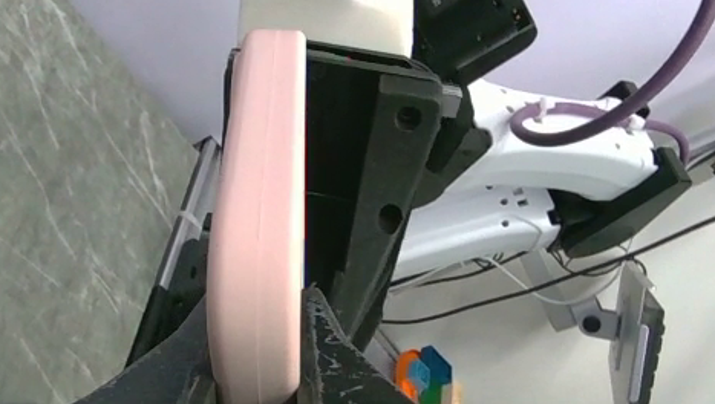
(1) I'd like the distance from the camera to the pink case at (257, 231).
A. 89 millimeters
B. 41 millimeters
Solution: A
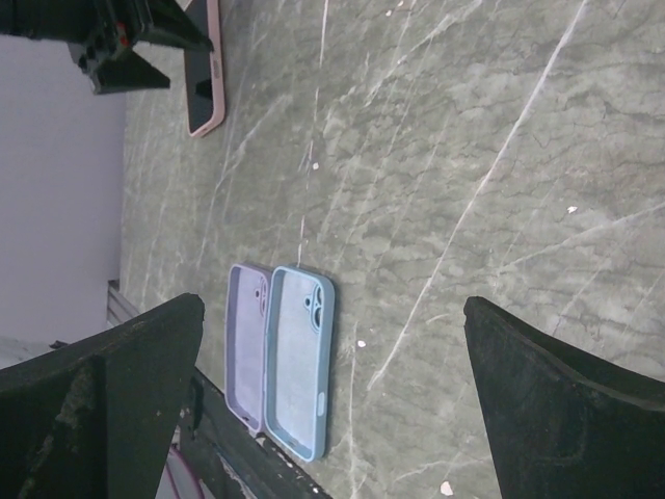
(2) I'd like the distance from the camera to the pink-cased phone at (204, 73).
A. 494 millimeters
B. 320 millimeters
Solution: A
